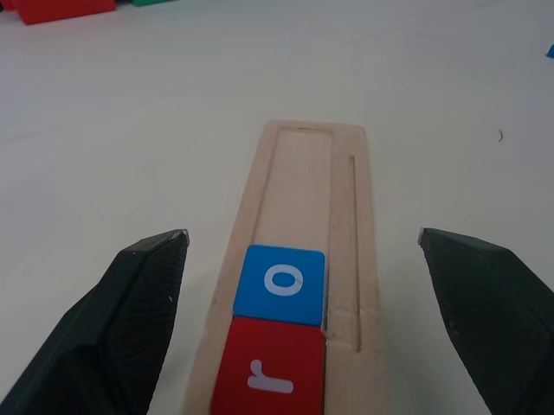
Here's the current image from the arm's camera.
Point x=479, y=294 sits 3 inches from the camera.
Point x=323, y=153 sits 7 inches from the camera.
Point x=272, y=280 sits 5 inches from the camera.
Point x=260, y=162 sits 7 inches from the camera.
